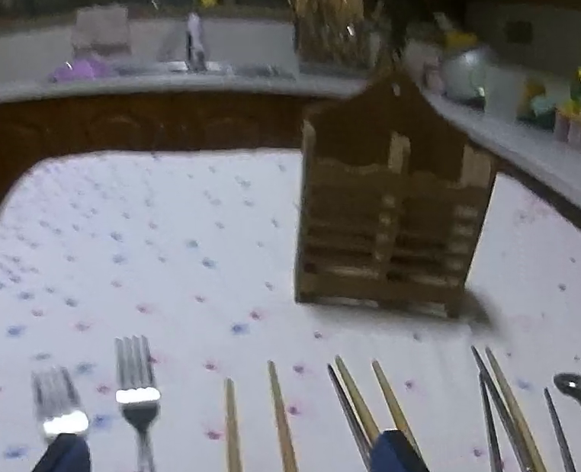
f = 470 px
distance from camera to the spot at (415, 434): 25.6 centimetres.
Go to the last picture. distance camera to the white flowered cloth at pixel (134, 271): 39.0 centimetres.
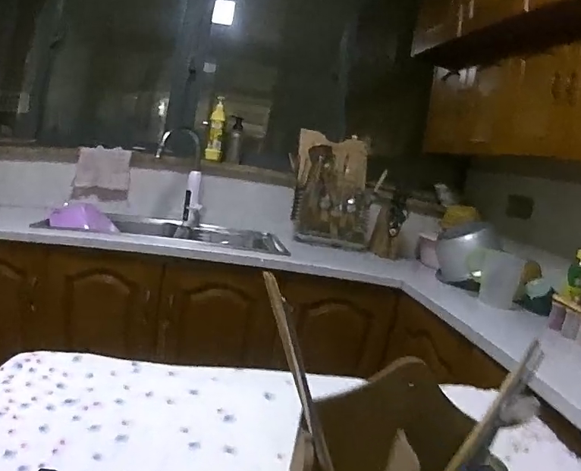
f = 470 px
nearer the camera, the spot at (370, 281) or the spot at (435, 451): The spot at (435, 451).
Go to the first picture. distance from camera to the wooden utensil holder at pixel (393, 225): 34.9 centimetres.
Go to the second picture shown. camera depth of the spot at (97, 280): 126.4 centimetres.
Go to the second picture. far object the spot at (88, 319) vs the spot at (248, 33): The spot at (248, 33).
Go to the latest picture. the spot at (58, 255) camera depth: 123.3 centimetres.
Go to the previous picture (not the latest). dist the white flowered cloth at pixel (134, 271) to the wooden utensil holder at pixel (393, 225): 21.7 centimetres.
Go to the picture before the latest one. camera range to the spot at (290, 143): 143.1 centimetres.
